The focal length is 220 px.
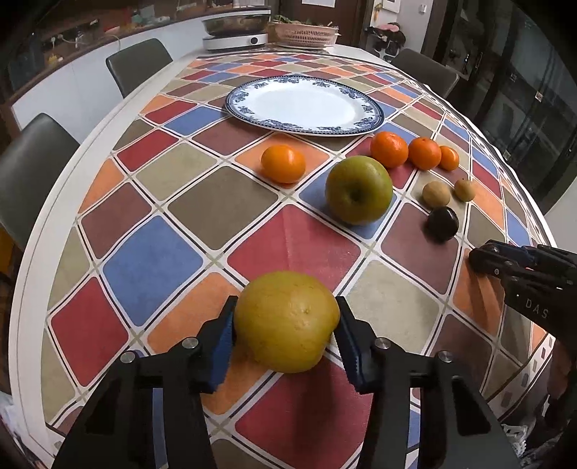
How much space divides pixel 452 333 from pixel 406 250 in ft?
0.25

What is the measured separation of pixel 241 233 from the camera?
153mm

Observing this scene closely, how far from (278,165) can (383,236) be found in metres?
0.10

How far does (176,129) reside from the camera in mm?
228

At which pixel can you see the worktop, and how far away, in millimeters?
(151,252), 141 millimeters

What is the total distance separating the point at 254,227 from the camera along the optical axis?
0.16 metres

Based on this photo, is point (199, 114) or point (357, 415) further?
point (199, 114)

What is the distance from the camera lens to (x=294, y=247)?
149 mm

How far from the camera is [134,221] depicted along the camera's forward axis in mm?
154

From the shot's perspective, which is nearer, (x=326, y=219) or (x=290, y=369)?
(x=290, y=369)

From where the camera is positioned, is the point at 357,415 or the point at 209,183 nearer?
the point at 357,415

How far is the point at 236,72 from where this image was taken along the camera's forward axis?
36.2cm

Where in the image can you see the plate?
[303, 105]

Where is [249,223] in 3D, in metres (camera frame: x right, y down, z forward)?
(-0.026, -0.016, 0.158)

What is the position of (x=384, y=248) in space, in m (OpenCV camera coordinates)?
(0.073, 0.002, 0.153)

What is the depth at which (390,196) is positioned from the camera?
13.4 cm

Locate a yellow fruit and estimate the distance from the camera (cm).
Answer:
(286, 320), 7.8 cm

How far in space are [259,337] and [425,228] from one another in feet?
0.54

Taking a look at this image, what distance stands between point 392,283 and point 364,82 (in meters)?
0.46

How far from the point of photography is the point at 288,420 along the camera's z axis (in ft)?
0.31
